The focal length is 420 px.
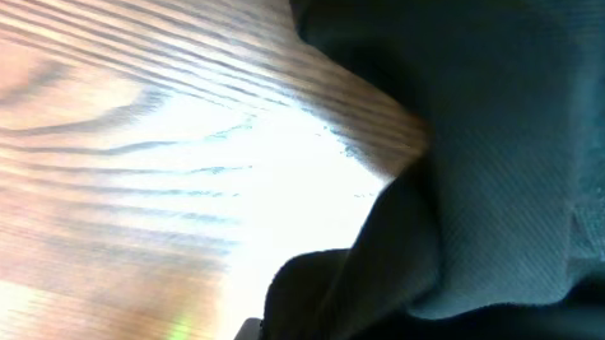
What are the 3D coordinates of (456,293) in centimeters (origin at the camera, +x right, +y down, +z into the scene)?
(4.3, 3.5, 11.6)

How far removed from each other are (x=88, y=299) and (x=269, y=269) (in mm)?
93

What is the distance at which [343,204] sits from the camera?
0.15 meters

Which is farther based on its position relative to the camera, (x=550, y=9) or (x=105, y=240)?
(x=105, y=240)

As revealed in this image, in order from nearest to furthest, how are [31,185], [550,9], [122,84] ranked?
[550,9] < [122,84] < [31,185]

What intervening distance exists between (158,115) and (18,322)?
0.16 meters

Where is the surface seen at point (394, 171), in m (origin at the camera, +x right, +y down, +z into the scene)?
(0.030, 0.001, 0.139)

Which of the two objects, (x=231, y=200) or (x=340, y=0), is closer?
(x=340, y=0)

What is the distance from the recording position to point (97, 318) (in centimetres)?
19.7

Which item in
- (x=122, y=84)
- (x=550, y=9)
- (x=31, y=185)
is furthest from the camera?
(x=31, y=185)

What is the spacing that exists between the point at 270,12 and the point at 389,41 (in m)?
0.03

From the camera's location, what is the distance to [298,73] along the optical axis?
12.1 cm

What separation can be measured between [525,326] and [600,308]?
1.06 inches

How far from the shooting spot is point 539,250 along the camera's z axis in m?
0.11

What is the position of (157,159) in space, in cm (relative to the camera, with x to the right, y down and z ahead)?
(-5.0, -0.3, 14.0)

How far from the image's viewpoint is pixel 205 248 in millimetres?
164

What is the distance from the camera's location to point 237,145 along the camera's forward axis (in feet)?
0.44

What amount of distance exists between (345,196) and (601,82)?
0.08 m

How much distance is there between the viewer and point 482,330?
148mm

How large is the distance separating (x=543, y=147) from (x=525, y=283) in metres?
0.04

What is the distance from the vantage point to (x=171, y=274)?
0.570 feet

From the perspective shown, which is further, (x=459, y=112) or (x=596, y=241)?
(x=596, y=241)

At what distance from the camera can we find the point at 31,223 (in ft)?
0.53
